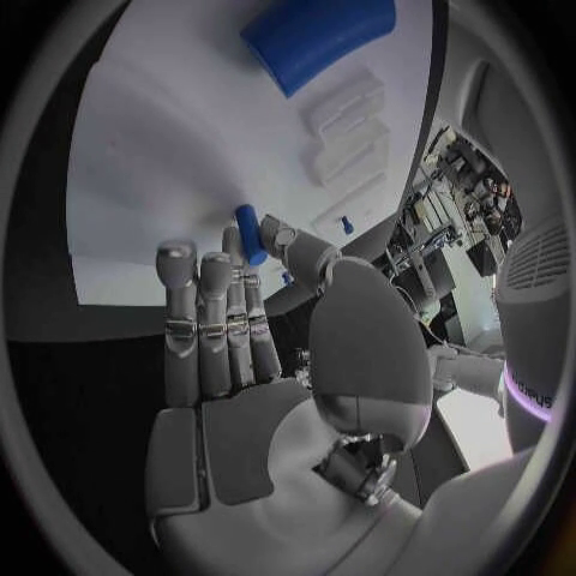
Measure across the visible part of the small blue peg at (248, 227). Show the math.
Physical size ≈ 4.3 cm
Edges: (242, 205), (258, 264)
Apparent size = √((258 − 242)² + (264 − 205)²) = 61 px
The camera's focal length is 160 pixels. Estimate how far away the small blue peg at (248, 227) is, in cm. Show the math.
Depth = focal length × physical size / apparent size = 160 × 4.3 / 61 = 11.3 cm
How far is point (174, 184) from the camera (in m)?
0.09
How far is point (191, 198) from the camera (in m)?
0.11
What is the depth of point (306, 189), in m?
0.15
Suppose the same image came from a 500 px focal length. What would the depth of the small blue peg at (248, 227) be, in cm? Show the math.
Depth = focal length × physical size / apparent size = 500 × 4.3 / 61 = 35.2 cm
